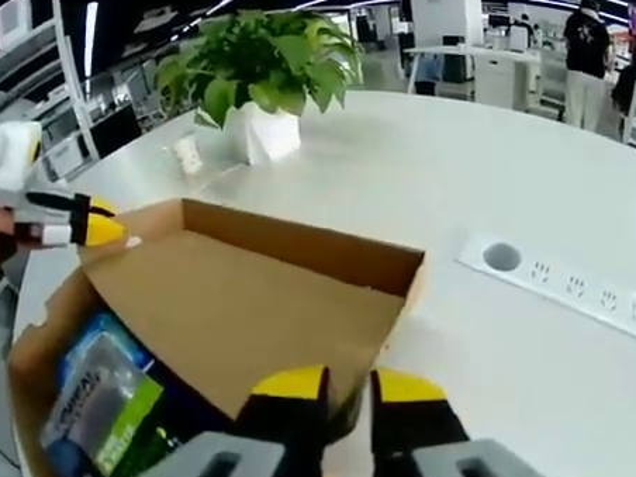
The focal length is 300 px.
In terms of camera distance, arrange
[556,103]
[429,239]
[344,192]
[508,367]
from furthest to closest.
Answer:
[556,103] → [344,192] → [429,239] → [508,367]

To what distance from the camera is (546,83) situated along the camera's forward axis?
1.796m

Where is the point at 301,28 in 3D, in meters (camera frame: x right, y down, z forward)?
(-0.035, -0.338, 0.393)

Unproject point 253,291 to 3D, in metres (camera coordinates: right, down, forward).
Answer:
(-0.049, 0.040, 0.219)

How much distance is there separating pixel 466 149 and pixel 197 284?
47.1 cm

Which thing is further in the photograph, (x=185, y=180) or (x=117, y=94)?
(x=117, y=94)

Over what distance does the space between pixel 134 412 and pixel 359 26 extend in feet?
21.505

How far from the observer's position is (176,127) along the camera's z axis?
115.2cm

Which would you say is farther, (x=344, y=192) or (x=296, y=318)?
(x=344, y=192)

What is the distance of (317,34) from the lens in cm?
40.1

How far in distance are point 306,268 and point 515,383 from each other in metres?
0.195

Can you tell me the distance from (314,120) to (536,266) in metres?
0.642

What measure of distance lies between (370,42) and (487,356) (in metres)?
6.323

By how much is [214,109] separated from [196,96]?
118 millimetres

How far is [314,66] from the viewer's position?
415mm

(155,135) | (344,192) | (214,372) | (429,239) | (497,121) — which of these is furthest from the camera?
(155,135)

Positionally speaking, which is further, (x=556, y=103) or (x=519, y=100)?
(x=519, y=100)

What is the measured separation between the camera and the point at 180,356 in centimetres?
15.3

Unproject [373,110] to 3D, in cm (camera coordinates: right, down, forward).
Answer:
(14.2, -34.0, 72.3)

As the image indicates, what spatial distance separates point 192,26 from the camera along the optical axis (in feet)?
15.053

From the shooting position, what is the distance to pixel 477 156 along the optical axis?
0.432 m

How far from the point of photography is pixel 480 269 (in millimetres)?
257

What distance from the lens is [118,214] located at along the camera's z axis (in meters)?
0.274
